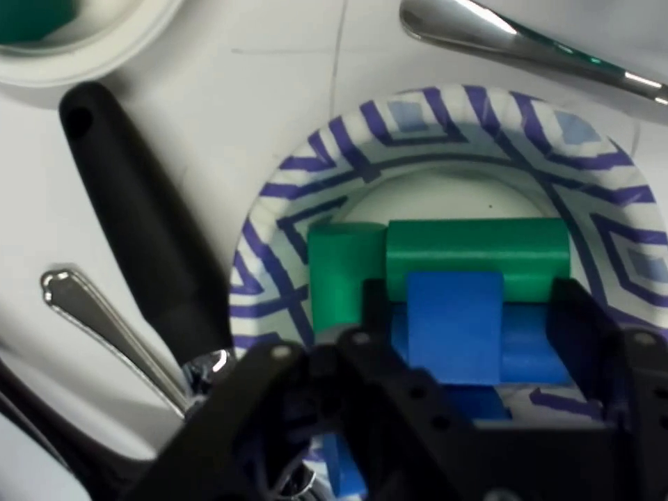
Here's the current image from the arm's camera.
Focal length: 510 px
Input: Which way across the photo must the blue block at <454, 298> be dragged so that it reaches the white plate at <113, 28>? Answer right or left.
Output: left
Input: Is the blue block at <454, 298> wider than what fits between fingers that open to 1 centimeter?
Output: Yes.
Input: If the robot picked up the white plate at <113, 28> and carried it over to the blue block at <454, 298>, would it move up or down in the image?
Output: down
